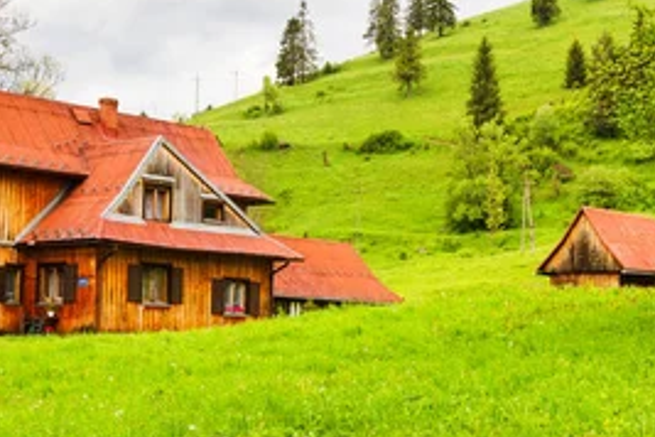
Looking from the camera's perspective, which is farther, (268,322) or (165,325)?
(165,325)

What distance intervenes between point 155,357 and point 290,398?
278 inches

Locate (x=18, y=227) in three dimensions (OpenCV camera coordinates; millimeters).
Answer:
(-13698, 349, 46276)

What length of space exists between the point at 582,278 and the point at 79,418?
159ft

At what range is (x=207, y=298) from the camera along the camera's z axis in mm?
48774

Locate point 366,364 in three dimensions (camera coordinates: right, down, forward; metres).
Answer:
(0.70, 2.53, 17.60)

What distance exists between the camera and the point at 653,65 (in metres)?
19.1

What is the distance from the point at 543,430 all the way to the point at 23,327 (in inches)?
1486

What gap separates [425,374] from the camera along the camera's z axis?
52.8ft

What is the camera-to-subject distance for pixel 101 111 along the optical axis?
53.4 metres

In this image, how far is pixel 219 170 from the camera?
59803mm

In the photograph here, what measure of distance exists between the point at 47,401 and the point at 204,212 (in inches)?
1309

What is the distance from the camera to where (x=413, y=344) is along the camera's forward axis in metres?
18.9

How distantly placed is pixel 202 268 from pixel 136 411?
34.0 meters

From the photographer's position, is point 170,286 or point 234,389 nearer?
point 234,389

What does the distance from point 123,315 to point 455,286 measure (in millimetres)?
28092

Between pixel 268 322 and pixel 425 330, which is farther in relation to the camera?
pixel 268 322

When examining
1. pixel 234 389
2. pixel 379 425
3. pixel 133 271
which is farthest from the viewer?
pixel 133 271

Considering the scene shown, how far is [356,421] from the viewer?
13378 millimetres

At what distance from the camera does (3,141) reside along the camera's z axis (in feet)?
152

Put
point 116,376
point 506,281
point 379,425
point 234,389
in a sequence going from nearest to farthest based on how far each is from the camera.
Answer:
point 379,425, point 234,389, point 116,376, point 506,281

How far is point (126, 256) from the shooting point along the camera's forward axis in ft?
148

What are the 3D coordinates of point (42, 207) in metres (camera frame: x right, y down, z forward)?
(-12.93, -0.54, 47.34)
